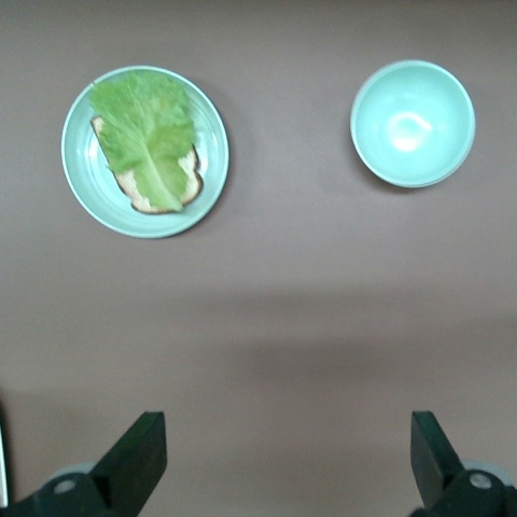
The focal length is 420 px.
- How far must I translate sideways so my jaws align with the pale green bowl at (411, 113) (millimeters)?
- right 125 mm
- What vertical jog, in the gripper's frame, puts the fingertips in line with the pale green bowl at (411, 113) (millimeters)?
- up 211 mm
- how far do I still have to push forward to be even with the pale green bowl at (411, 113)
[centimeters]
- 35.5 cm
